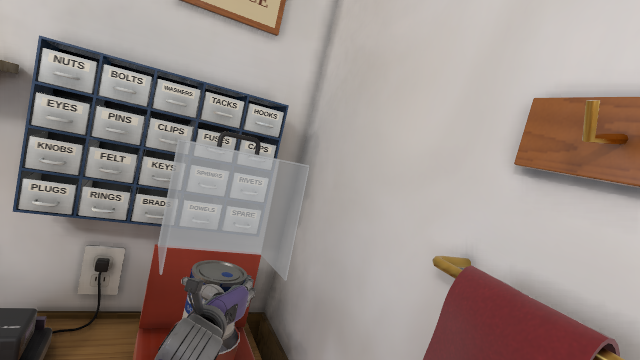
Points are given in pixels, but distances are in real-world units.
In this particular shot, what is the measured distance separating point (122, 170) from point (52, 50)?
0.831 ft

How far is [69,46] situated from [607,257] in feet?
2.911

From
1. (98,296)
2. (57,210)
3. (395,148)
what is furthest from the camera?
(98,296)

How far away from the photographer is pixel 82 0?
78.3 cm

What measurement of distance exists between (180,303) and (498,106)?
29.60 inches

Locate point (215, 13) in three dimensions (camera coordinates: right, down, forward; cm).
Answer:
(-26.1, -41.6, 89.0)

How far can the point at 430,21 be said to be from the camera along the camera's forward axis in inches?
25.02

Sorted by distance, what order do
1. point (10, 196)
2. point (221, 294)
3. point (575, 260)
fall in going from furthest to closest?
1. point (10, 196)
2. point (221, 294)
3. point (575, 260)

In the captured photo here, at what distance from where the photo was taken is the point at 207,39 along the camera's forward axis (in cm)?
89.9

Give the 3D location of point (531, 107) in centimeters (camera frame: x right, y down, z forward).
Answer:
(24.5, -8.4, 41.3)

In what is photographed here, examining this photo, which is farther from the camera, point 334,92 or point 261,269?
point 261,269

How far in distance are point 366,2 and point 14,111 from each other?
0.830m

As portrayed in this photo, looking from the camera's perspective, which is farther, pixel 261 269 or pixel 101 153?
pixel 261 269

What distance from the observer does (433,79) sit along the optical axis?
60.3 centimetres

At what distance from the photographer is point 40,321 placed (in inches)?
29.65

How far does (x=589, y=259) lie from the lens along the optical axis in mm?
354

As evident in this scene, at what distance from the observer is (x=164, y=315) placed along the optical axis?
801 mm

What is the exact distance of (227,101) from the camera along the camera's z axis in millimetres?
813

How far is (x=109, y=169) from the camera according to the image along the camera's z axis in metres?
0.744

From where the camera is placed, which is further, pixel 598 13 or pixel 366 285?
pixel 366 285

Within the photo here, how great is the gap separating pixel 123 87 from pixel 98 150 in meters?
0.139

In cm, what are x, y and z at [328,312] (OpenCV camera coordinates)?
(1.9, 28.9, 77.8)

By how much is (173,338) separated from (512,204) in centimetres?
46.8
